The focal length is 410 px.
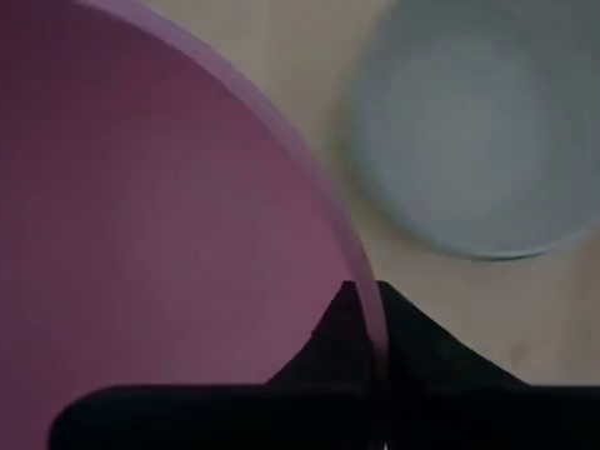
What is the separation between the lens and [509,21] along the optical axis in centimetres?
29.5

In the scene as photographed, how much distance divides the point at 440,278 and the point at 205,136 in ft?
0.720

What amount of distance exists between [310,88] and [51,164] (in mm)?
192

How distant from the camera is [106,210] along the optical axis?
0.454 feet

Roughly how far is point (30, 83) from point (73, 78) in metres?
0.012

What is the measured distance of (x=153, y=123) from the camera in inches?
4.95

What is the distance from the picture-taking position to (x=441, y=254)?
28.8 cm

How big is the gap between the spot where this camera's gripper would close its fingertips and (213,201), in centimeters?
5.8

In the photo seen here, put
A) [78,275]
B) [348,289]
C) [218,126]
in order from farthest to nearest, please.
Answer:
[78,275] → [218,126] → [348,289]

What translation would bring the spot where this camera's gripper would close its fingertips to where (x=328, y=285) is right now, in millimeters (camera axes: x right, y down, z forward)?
(-11, -2, 11)

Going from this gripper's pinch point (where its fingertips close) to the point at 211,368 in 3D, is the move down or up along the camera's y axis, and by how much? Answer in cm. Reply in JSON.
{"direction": "down", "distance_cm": 2.8}

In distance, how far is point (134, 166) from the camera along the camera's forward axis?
0.436 ft

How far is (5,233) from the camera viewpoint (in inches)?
5.50

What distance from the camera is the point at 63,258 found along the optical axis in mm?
141

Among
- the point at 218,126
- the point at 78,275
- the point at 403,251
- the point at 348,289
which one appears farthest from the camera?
the point at 403,251

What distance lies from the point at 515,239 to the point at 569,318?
0.301 feet

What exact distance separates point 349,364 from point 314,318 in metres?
0.061

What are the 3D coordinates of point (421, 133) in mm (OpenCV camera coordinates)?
(89, -67, 289)

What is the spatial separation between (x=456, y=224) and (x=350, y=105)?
4.50 inches

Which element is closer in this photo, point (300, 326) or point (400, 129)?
point (300, 326)

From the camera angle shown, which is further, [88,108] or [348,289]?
[88,108]

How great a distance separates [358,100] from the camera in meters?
0.289

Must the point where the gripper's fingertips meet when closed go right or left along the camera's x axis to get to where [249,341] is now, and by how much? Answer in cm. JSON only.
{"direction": "left", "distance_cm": 3.6}

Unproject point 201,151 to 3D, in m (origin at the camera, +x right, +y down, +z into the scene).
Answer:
(-0.030, -0.022, 0.126)

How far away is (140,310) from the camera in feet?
0.466

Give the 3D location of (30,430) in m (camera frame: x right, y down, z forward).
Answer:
(-0.091, 0.070, 0.143)

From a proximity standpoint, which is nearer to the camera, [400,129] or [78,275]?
[78,275]
